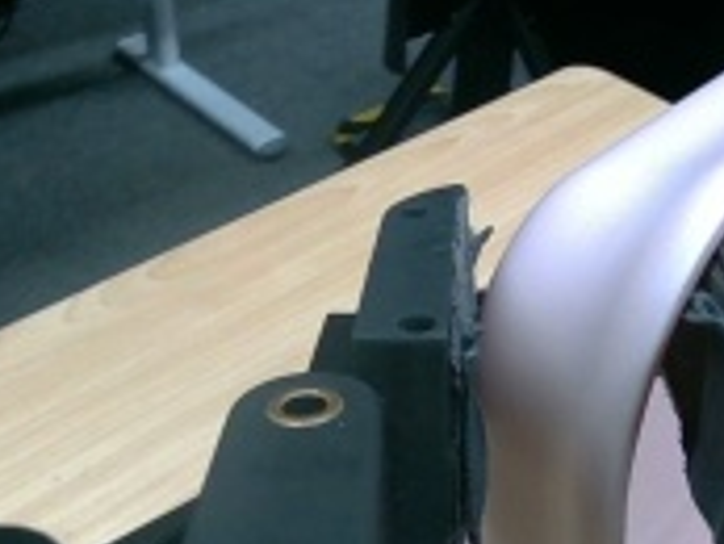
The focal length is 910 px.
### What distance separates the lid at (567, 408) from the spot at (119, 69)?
199.3 cm

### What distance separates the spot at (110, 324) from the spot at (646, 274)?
42.1 cm

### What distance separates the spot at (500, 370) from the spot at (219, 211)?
155.1 cm

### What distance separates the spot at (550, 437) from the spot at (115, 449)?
36.0 cm

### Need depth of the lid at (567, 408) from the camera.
8.5 cm

